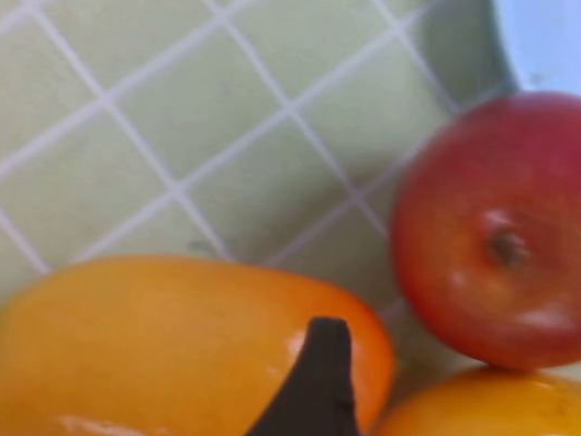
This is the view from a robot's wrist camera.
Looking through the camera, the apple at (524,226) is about 6.6 inches away.
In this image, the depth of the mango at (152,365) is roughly 6.6 inches.
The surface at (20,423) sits 6.5 inches from the camera.
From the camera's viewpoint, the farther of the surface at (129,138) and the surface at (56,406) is the surface at (129,138).
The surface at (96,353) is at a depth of 6.6 inches.
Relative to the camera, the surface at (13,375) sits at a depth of 6.6 inches.
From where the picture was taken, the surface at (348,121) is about 9.2 inches away.
